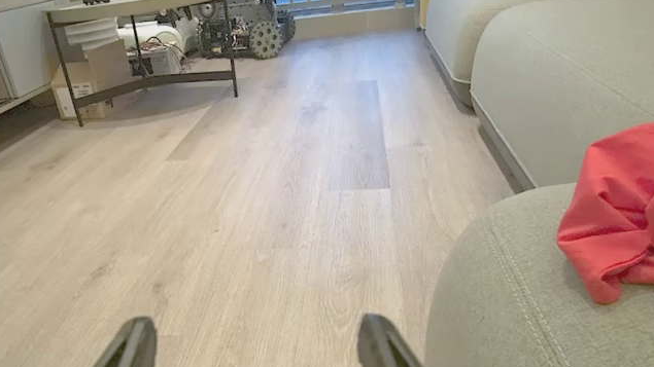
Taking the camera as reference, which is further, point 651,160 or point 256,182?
point 256,182

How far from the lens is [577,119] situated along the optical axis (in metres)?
0.92

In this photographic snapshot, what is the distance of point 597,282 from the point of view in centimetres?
35.5

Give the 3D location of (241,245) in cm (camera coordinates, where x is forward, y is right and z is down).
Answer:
(117.2, -19.6, 14.4)

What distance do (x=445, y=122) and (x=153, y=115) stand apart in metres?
1.24

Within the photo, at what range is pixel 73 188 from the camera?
157.0 centimetres

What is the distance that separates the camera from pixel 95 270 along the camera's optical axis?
110.6 cm

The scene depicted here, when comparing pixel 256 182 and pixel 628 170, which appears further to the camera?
pixel 256 182

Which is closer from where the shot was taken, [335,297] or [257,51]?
[335,297]

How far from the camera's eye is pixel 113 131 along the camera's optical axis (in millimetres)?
2109

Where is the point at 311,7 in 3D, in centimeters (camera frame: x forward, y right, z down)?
(398.8, -12.8, -127.2)

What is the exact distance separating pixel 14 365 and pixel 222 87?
200.2 centimetres

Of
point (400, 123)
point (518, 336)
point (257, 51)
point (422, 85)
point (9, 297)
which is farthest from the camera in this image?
point (257, 51)

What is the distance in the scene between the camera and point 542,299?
384 mm

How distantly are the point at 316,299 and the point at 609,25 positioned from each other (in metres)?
0.83

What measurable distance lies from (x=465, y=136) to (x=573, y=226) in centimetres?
136.2

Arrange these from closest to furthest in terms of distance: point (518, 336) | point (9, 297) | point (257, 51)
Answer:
point (518, 336)
point (9, 297)
point (257, 51)

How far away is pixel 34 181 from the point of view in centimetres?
165.3

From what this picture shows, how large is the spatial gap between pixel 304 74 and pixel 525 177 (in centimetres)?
174.7

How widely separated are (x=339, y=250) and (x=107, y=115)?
1689mm

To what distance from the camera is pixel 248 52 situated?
336.6cm

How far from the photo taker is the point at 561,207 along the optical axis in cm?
49.3

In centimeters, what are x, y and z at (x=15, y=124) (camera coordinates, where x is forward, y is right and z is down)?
(240.1, -152.1, -29.7)
